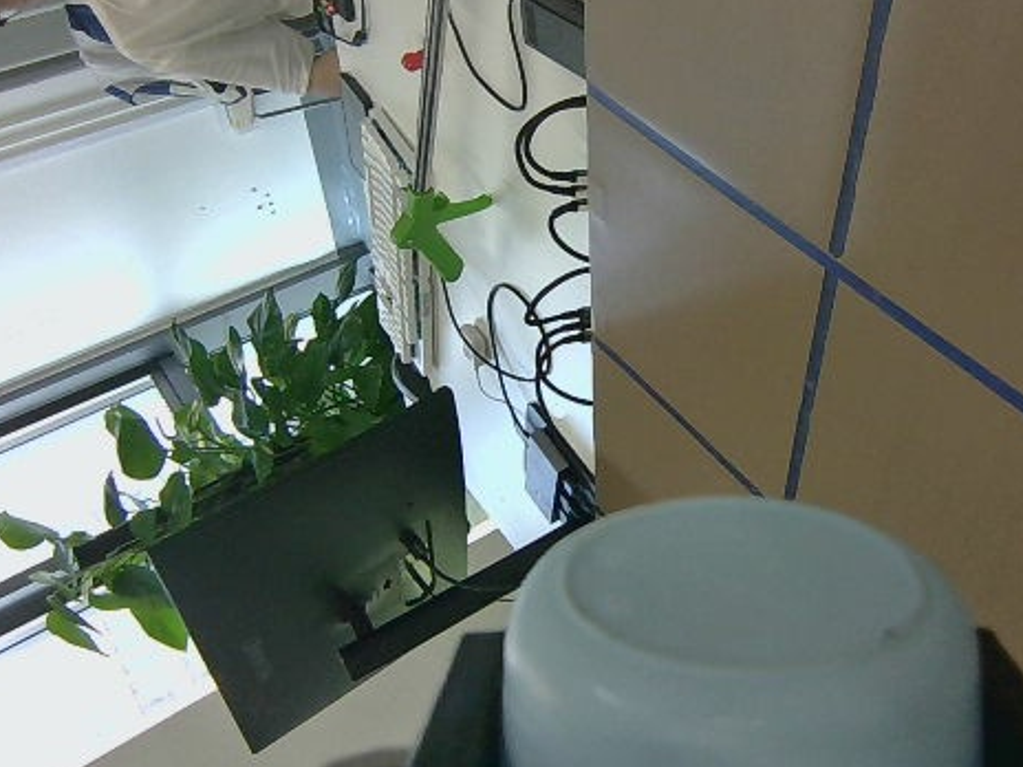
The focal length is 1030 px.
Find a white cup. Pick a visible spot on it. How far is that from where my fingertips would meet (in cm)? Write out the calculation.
Where the fingertips would meet: at (723, 677), depth ≈ 16.0 cm
White cup: at (735, 666), depth ≈ 10.7 cm
Forward = object depth - fingertip depth = 10.7 - 16.0 = -5.3 cm
Right of the fingertips ≈ -0.3 cm
Down from the fingertips ≈ -2.0 cm
Total distance = √(forward² + right² + down²) = √((-5.3)² + (-0.3)² + (-2.0)²) = 5.7 cm
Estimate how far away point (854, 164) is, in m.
0.529
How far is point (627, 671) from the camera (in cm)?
10.7
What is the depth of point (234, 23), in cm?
150.6
